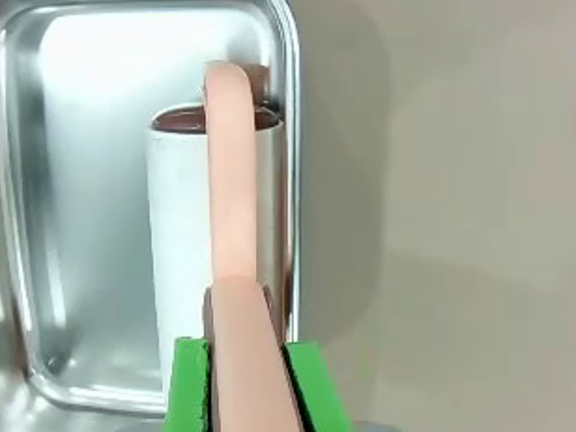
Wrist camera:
Report the point-to-point distance between the spot at pixel 389,137 and the spot at pixel 309,55. I need it in inches. Answer: about 1.6 in
Taking depth into account, what's the distance between the spot at pixel 266,371 and the spot at pixel 438,277? I need it in inches. Answer: about 5.1 in
The spot at pixel 309,55 — depth? I need it in inches. Answer: about 9.1 in
If you measured from the camera, would the spot at pixel 266,371 or the spot at pixel 414,403 be closer? Answer: the spot at pixel 266,371
In this image, is the spot at pixel 438,277 over 20 in away from the camera? Answer: no
